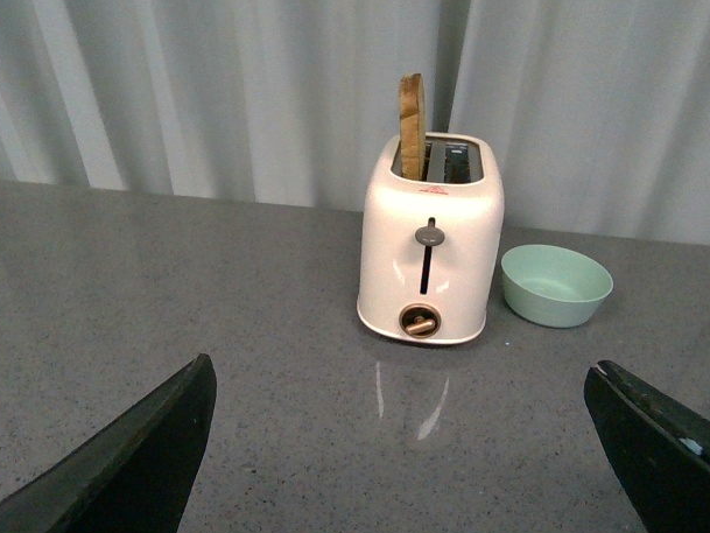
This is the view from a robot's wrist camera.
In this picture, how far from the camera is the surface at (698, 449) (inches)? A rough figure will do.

I'd say 3in.

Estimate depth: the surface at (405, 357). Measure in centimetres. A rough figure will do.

About 46cm.

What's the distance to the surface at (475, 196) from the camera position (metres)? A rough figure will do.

I'd estimate 0.39m.

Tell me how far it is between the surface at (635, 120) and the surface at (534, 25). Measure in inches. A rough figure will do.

~8in

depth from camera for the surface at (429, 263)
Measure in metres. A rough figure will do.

Roughly 0.40m from the viewpoint.

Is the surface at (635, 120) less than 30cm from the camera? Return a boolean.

False

